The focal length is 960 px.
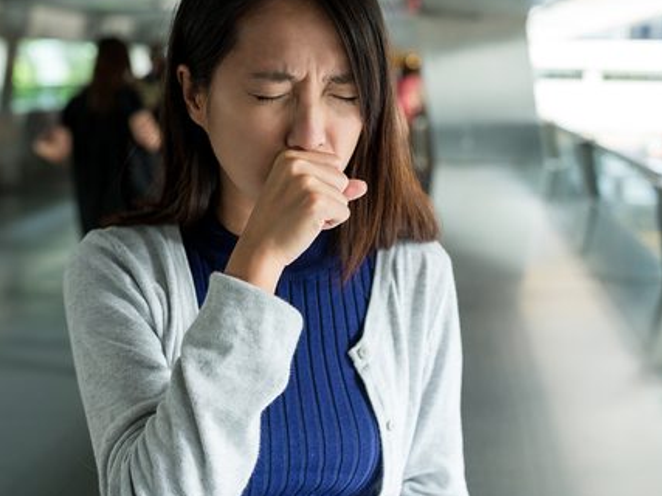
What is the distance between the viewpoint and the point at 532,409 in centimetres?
479

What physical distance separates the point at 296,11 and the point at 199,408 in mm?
607

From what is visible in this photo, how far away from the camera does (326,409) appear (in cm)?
155

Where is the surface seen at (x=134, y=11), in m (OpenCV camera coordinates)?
(-5.29, -6.35, 25.58)

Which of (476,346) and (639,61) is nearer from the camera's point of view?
(476,346)

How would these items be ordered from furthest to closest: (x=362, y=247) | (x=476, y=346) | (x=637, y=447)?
1. (x=476, y=346)
2. (x=637, y=447)
3. (x=362, y=247)

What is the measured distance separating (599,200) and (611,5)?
266 cm

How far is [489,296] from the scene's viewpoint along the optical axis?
7.62m

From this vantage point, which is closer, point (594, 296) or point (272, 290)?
point (272, 290)

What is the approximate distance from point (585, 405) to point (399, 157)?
3.66 metres

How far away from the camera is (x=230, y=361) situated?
1.26 meters

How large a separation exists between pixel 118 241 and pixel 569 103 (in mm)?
23706

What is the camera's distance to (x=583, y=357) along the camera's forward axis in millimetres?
5911

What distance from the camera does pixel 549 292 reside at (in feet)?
25.8

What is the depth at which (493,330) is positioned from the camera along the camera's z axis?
6.46 meters

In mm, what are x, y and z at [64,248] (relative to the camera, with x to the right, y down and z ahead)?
(-2977, 7, 10710)

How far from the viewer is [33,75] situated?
70.6ft

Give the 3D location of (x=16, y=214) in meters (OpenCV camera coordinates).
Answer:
(-4.40, -0.47, 13.39)

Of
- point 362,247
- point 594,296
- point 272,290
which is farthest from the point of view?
point 594,296

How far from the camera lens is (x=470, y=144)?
21626 mm

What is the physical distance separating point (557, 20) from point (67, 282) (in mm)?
19357

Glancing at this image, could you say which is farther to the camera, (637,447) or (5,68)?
(5,68)

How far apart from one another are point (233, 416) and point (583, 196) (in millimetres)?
13520
